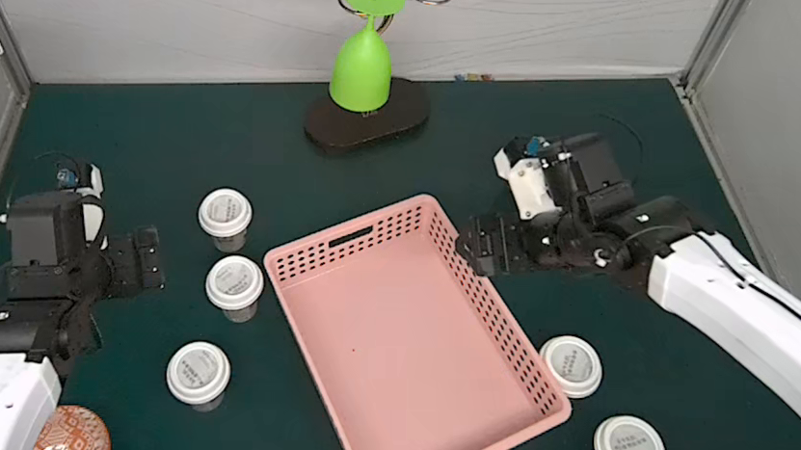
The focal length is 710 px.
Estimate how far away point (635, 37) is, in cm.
121.6
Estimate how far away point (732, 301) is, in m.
0.523
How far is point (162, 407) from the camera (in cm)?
82.9
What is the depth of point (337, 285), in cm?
98.6
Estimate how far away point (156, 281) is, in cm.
75.1
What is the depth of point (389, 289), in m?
0.985
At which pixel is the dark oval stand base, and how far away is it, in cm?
(329, 126), 117.0 cm
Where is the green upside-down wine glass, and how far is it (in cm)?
(360, 67), 92.4 cm
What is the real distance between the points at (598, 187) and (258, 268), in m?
0.450
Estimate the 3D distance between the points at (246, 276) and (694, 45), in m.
0.879
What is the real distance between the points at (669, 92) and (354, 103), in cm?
62.9
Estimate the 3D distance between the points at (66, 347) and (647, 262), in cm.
47.2
